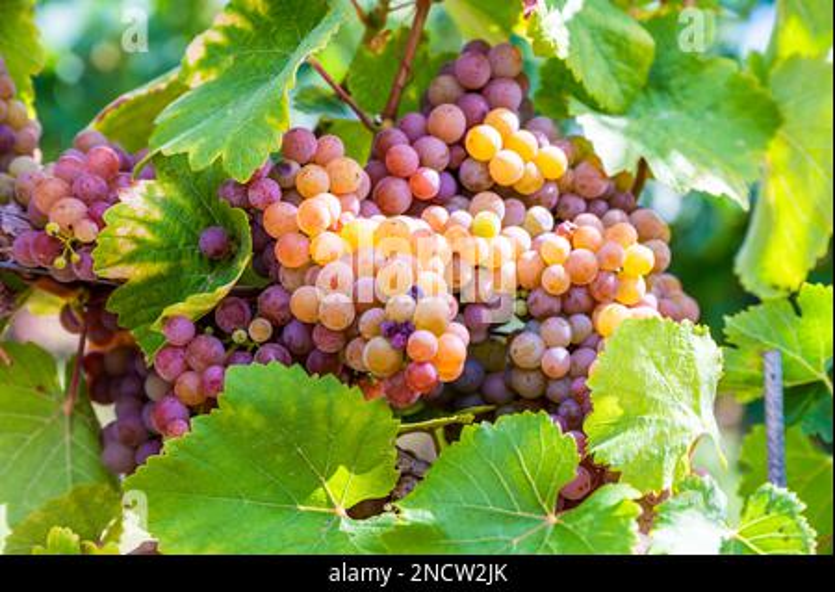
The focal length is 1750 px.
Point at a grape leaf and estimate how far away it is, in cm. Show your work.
Location: (271, 468)
Endpoints: (149, 511), (396, 424)
Size in the image = sqrt((396 - 149)**2 + (511 - 424)**2) = 262 px
Real size ~ 11.2 cm
Distance from the camera = focal length * real size / size in the image = 1750 * 11.2 / 262 = 74.8 cm
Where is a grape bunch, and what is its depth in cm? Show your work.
Location: (69, 205)
Endpoints: (38, 266), (102, 136)
Size in the image = sqrt((102 - 38)**2 + (266 - 136)**2) = 145 px
Real size ~ 6.8 cm
Distance from the camera = focal length * real size / size in the image = 1750 * 6.8 / 145 = 82.1 cm
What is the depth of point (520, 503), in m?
0.73
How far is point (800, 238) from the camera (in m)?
1.08
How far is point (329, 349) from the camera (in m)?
0.78
